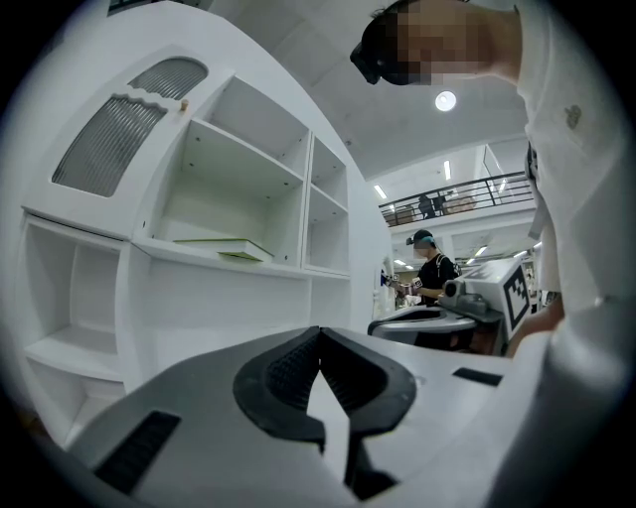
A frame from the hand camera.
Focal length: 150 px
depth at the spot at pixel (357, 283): 114.9 cm
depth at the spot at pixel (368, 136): 360.0 cm
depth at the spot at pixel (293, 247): 46.0 cm
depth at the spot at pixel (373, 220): 163.7 cm
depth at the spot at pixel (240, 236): 53.3 cm
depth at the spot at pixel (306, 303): 74.2 cm
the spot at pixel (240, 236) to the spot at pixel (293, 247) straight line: 23.7 cm
